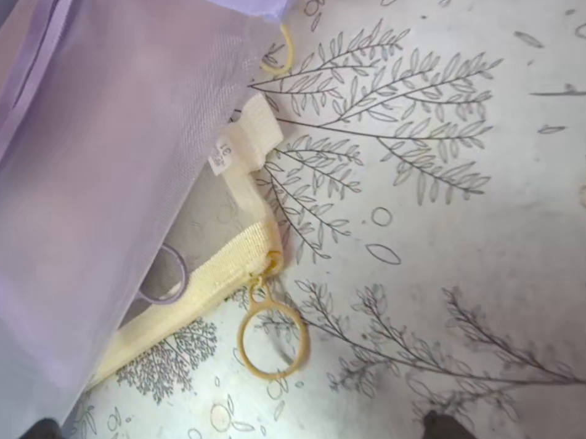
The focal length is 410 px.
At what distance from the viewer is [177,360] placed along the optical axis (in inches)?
6.63

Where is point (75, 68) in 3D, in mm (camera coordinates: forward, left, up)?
(167, 94, 61)

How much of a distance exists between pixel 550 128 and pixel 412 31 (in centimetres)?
5.2

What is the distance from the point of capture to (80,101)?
0.541ft

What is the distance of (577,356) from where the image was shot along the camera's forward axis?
0.119 meters

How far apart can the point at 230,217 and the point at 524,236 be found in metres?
0.099

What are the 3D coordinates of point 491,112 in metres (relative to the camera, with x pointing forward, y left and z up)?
(0.135, -0.059, 0.031)

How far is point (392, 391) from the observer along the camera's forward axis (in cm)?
13.5

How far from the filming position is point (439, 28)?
145 millimetres

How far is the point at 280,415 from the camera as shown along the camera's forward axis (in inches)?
5.83

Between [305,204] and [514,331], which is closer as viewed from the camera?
[514,331]

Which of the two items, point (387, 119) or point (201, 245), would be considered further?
point (201, 245)

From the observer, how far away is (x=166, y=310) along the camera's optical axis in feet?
0.564

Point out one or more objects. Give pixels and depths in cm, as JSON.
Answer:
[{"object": "desk", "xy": [490, 295], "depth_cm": 12.9}]

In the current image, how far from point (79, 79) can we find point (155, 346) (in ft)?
0.367

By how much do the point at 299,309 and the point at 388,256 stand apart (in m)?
0.035

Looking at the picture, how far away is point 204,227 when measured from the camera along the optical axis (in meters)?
0.171

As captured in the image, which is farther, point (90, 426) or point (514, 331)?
point (90, 426)
